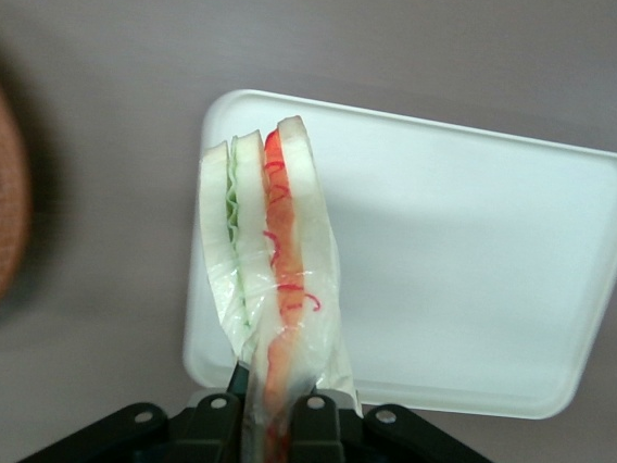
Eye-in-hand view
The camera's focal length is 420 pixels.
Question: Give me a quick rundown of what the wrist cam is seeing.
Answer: A black gripper is at the bottom edge with a plastic-wrapped sandwich at its jaws, over a shallow rectangular tray. The tray sits on a plain grey surface. Part of a brown rounded object shows at the left edge.

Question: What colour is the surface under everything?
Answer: The surface is grey.

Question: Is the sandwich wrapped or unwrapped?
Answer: Wrapped in clear plastic

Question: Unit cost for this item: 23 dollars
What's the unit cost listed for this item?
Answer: The listed unit cost is 23 dollars.

Question: From where this photo was taken, how far away is the cream tray at pixel (473, 263)?
Answer: About 14.9 inches from the camera.

